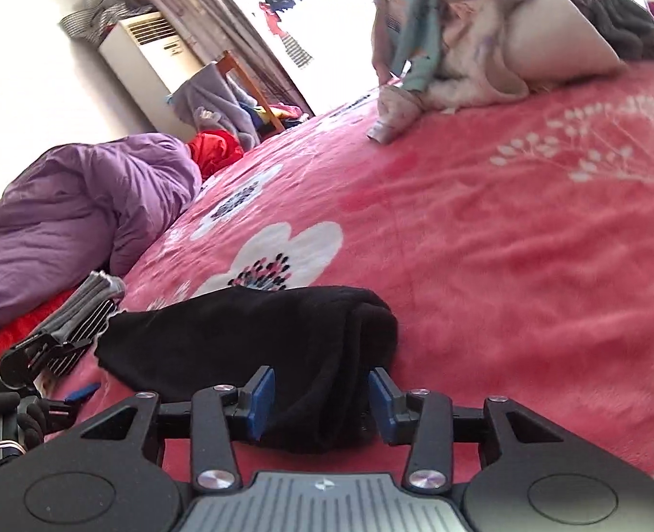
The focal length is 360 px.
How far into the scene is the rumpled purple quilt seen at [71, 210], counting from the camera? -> About 31.7 inches
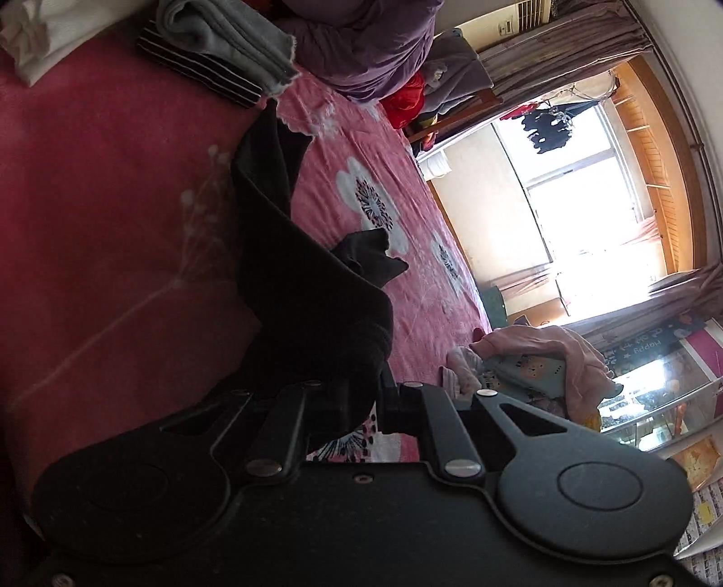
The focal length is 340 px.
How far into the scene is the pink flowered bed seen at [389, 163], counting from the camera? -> About 32.4 inches
